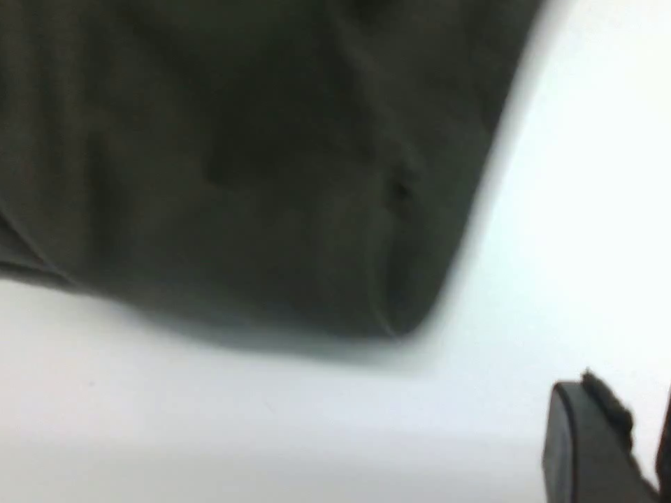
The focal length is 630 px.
Relative to the camera, the spot at [314, 70] sits at a depth of 24.4 centimetres.
The camera depth at the spot at [388, 260] is 22.9 centimetres.
The actual distance between the spot at [394, 475] and the spot at [314, 70] is close to 15.3 centimetres.
